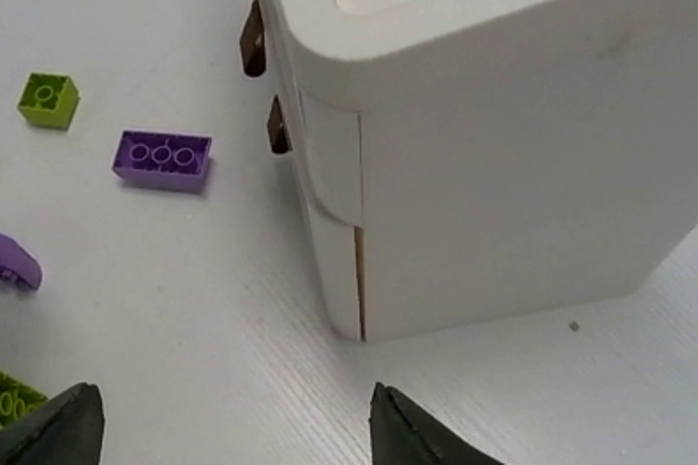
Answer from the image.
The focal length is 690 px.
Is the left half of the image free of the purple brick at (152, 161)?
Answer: No
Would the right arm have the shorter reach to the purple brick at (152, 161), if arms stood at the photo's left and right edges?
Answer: No
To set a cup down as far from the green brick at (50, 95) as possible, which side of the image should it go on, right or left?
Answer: Right
